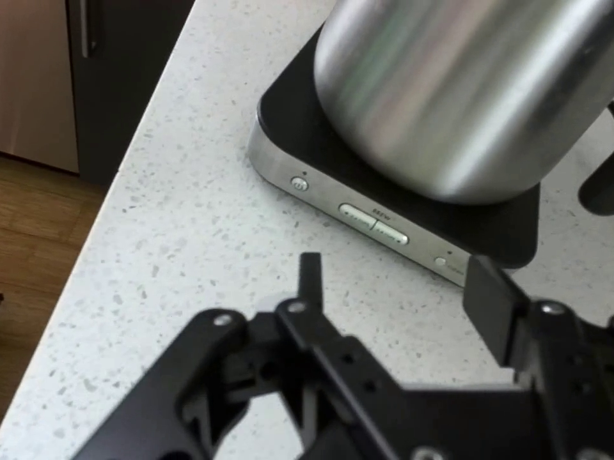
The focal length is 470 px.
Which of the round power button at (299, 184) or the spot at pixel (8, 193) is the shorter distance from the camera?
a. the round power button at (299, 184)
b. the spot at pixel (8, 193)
a

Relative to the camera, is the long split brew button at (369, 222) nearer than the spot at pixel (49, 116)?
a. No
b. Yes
b

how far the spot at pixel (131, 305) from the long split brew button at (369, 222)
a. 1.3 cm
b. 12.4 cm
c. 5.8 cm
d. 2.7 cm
b

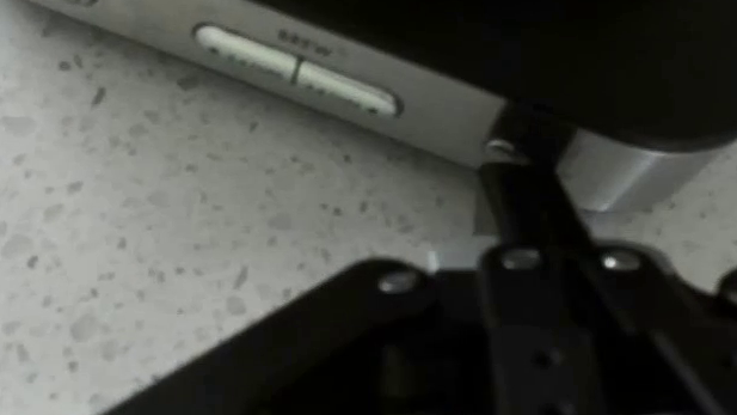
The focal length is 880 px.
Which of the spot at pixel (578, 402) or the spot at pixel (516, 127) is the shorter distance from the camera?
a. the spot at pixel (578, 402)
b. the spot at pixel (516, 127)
a

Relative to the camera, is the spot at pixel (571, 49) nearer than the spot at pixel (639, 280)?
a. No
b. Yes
a

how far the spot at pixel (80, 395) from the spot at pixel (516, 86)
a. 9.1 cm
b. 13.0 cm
a

